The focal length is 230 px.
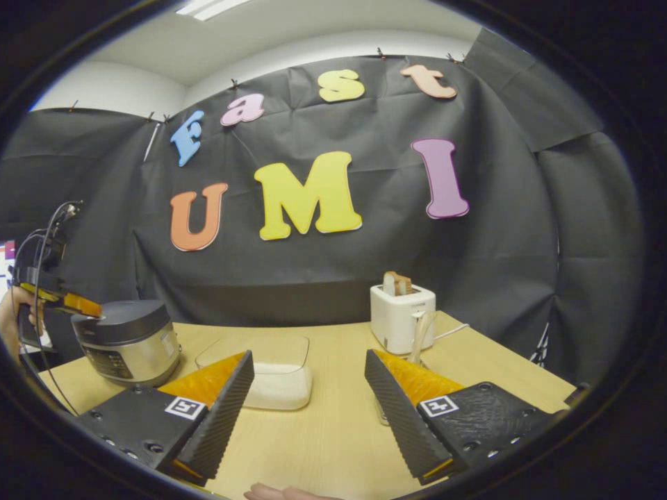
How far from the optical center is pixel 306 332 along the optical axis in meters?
0.689

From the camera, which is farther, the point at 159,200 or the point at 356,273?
the point at 159,200

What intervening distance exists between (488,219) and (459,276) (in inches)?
9.70

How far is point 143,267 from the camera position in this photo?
0.849 m

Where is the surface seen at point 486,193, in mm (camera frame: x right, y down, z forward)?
(530, -231, 633)

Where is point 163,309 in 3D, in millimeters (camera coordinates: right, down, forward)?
(-382, 146, 395)

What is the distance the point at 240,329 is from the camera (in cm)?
72.8

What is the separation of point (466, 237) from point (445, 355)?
1.422 feet

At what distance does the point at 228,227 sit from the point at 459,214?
2.679 ft

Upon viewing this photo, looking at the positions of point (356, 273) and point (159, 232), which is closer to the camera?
point (356, 273)

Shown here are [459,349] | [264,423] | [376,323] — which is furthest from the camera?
[376,323]

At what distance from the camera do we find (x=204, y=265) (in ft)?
2.642

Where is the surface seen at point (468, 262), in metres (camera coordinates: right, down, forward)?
(0.459, 0.033, 0.675)

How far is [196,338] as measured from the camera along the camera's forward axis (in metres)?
0.617

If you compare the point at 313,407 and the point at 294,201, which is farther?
the point at 294,201

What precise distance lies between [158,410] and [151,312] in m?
0.432

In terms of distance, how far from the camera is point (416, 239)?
0.689 meters

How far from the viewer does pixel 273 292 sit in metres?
0.763

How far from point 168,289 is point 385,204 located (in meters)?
1.001

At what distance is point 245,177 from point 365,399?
89.4 centimetres

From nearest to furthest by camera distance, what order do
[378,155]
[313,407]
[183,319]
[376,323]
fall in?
[313,407], [376,323], [378,155], [183,319]

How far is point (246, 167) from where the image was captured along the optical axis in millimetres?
812

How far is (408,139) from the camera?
681mm
